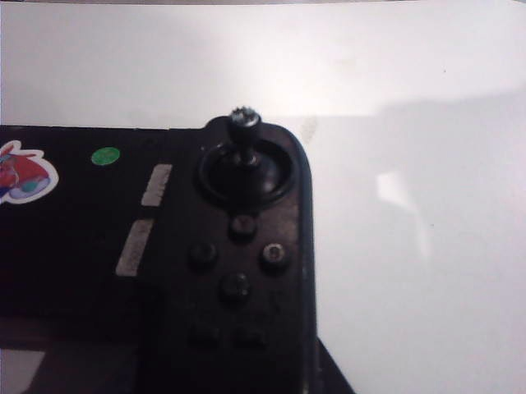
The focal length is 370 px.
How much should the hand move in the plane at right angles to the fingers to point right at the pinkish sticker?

0.077 m to the left, then 0.018 m up

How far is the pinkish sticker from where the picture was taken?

0.133 m

